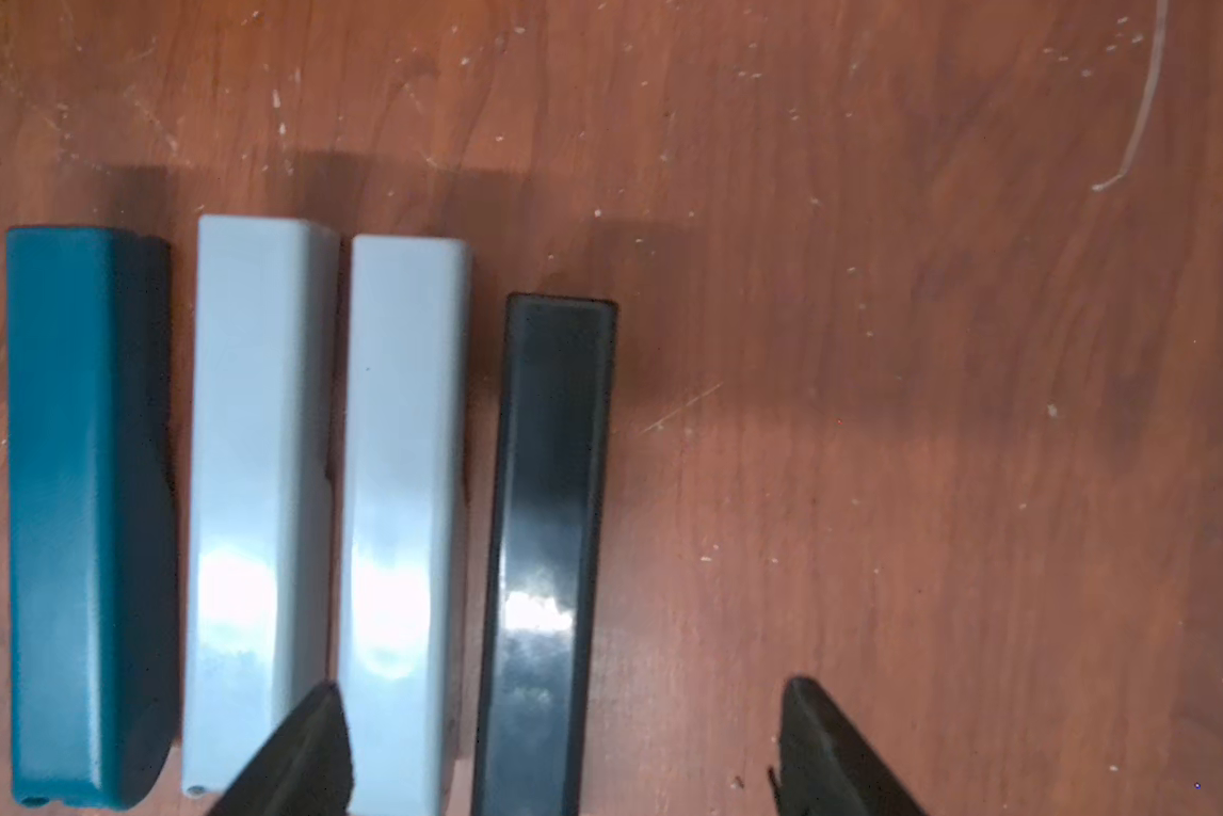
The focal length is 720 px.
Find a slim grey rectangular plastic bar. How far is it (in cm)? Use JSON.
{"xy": [407, 277], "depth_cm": 16.6}
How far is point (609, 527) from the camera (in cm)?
20.2
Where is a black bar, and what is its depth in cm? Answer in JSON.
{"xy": [557, 335], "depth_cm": 16.4}
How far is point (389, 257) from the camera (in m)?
0.166
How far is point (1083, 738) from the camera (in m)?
0.198
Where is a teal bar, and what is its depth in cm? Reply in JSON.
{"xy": [87, 282], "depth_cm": 17.7}
